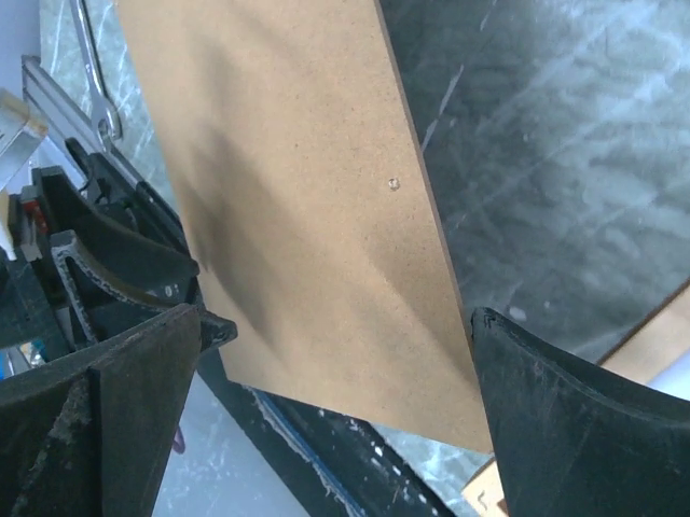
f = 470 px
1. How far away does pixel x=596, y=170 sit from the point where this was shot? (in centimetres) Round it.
19 cm
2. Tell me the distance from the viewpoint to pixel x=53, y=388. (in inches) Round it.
3 in
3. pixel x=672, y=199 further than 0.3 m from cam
No
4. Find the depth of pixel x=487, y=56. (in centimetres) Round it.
20 cm
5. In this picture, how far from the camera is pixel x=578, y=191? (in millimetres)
193 mm
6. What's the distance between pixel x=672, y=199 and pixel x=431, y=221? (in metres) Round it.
0.10 m
